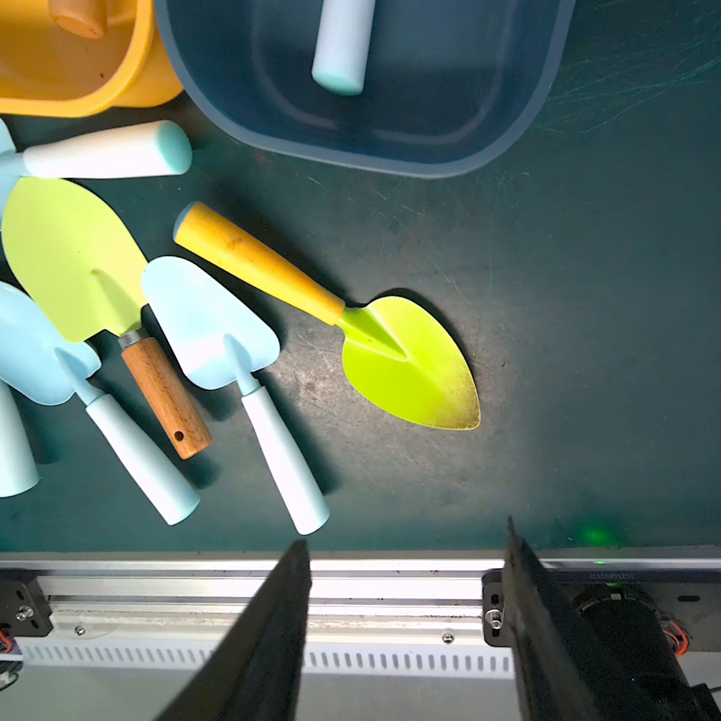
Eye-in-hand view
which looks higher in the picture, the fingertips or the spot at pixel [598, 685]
the fingertips
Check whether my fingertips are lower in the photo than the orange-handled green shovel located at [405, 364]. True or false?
true
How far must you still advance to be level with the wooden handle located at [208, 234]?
about 0.160 metres
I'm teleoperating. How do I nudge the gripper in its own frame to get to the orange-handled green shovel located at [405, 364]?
left 0.002 metres, down 0.046 metres, forward 0.174 metres
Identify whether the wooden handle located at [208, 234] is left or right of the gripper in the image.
left
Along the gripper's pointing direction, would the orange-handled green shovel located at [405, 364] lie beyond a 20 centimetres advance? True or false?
false
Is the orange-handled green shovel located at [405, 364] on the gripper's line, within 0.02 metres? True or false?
false
